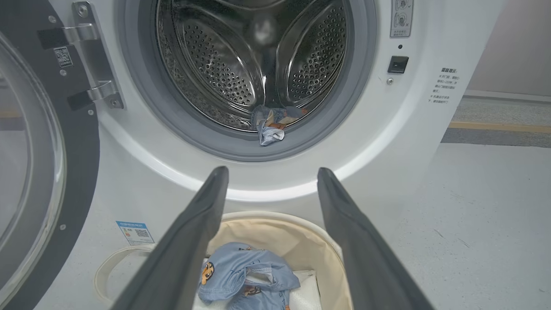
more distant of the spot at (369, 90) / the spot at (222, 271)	The spot at (222, 271).
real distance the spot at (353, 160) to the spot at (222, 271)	290mm.
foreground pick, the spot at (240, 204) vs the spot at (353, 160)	The spot at (353, 160).
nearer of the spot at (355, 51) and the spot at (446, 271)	The spot at (355, 51).
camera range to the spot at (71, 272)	565mm.
